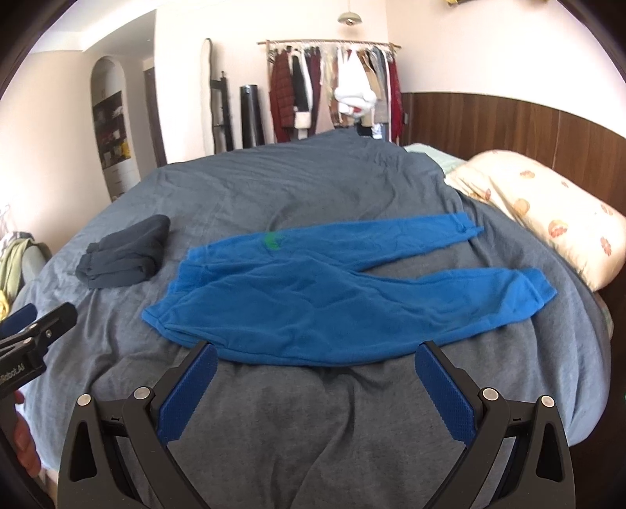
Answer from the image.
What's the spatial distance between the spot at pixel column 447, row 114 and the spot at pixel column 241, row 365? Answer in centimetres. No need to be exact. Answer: 150 centimetres
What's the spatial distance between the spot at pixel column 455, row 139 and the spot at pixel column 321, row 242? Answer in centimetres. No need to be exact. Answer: 113 centimetres
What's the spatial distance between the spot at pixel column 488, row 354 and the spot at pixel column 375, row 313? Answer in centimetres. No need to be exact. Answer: 16 centimetres
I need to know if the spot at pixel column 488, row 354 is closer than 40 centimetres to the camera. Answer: yes
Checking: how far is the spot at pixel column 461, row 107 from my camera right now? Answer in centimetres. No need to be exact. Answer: 89 centimetres
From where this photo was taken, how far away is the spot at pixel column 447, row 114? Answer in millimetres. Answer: 1023 millimetres
